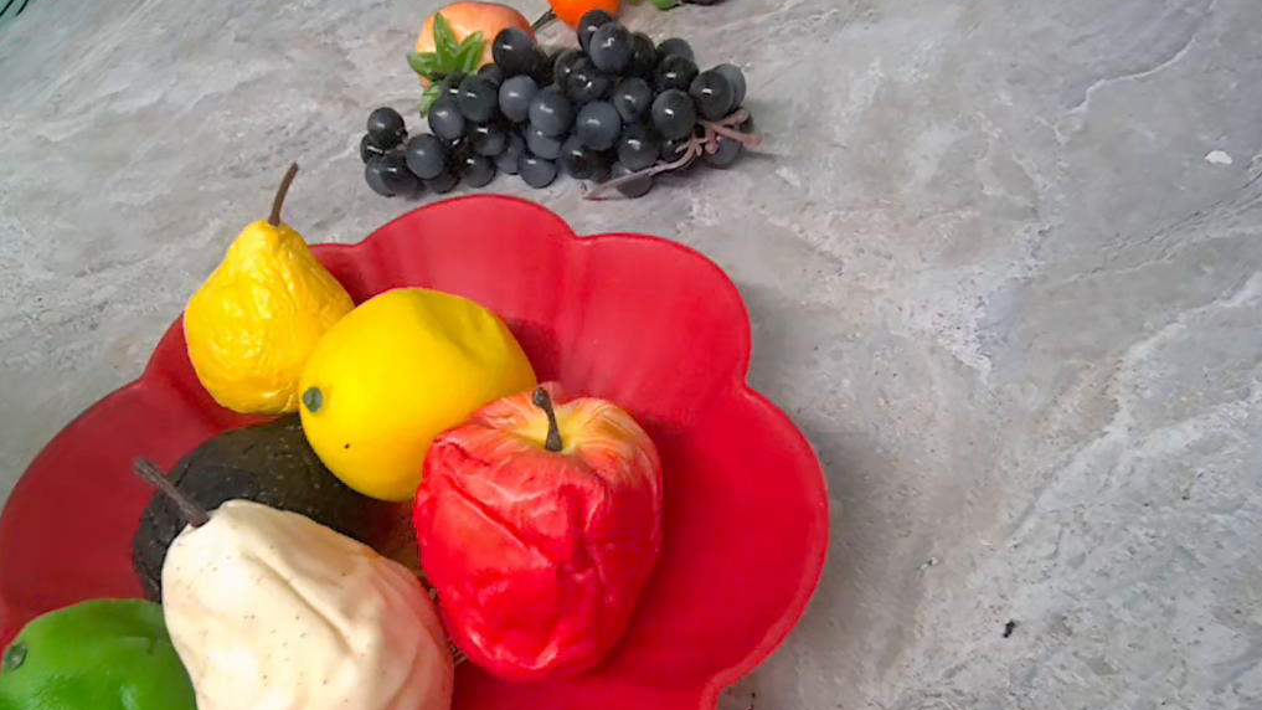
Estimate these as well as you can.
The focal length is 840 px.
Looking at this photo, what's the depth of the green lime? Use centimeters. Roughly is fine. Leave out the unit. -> 21
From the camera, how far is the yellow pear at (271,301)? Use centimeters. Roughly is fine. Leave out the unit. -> 27
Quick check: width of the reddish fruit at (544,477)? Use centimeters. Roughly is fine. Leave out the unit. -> 6
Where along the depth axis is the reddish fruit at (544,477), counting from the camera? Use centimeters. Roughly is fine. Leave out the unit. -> 21
